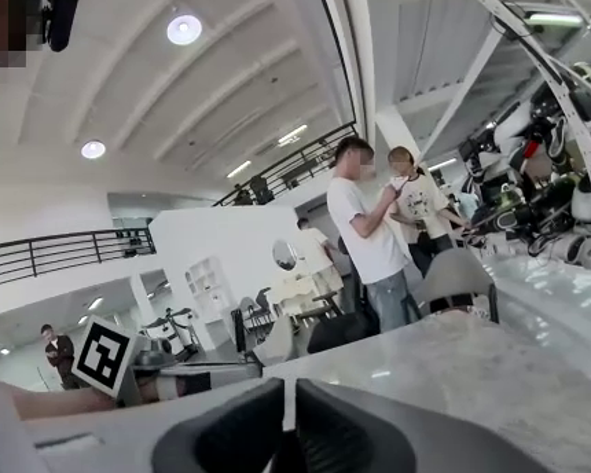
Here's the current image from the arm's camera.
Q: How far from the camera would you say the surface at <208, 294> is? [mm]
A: 4395 millimeters
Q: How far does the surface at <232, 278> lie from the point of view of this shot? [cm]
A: 429.2 centimeters
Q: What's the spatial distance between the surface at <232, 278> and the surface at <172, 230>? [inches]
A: 83.9 inches
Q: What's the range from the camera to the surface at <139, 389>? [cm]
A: 13.6 centimeters
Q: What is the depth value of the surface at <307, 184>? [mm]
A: 5166 millimeters
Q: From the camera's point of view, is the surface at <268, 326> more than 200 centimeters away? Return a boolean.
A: true
